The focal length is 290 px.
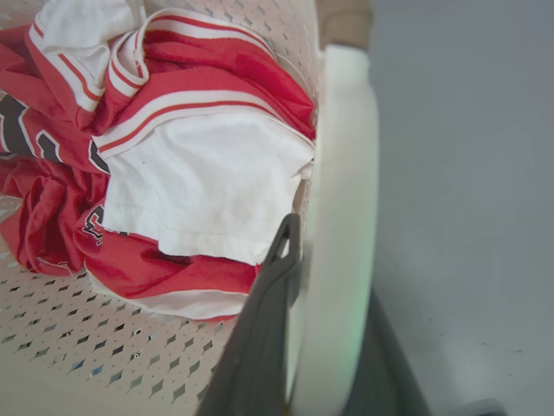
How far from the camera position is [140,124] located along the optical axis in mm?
202

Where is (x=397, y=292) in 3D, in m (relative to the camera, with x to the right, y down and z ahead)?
(0.099, 0.069, 0.228)

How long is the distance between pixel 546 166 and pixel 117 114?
1.023ft

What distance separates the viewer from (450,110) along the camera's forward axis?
0.646 feet

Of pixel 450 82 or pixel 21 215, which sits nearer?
pixel 450 82

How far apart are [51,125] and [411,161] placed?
11.20 inches

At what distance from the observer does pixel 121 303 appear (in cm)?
22.9

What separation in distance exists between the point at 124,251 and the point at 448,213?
0.793ft

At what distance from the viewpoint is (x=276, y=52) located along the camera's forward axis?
206mm

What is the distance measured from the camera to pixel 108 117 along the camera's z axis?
0.673ft

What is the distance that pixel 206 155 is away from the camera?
191 mm

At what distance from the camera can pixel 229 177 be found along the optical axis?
0.19 meters

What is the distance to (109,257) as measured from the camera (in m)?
0.22

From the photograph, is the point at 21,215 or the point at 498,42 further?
the point at 21,215

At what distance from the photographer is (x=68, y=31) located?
7.53 inches

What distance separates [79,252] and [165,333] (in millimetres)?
114

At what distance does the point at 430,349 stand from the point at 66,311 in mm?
288

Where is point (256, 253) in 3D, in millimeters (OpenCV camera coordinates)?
(-14, 31, 199)

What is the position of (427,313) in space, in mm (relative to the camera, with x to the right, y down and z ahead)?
(125, 88, 226)

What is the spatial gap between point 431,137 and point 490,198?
0.214 ft
